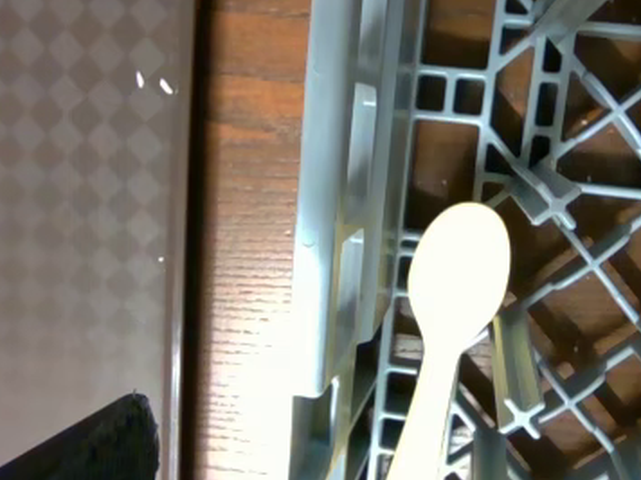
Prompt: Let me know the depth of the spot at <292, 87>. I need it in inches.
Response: Roughly 9.3 in.

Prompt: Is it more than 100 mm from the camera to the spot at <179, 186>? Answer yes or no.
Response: Yes.

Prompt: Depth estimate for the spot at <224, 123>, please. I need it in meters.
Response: Roughly 0.247 m.

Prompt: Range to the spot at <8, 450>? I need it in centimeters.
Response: Roughly 30.2 cm.

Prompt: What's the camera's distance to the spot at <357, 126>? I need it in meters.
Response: Roughly 0.155 m.

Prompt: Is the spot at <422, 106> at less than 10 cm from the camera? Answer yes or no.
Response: No.

